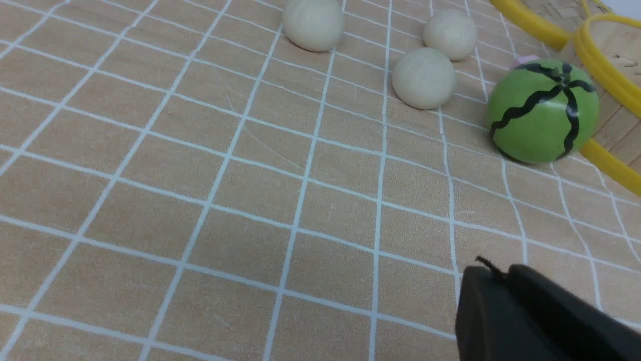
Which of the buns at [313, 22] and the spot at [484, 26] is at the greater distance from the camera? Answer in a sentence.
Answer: It's the spot at [484, 26].
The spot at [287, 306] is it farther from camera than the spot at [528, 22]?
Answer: no
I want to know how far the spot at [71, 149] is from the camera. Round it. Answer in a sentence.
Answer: Its depth is about 24 cm.
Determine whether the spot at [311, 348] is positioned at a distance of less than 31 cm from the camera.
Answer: yes
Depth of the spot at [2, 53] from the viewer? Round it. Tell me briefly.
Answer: 27 cm or so.
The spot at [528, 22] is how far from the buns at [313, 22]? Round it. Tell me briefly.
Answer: Around 32 cm.
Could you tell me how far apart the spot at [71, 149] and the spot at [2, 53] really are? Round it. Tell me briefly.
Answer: Just about 9 cm.
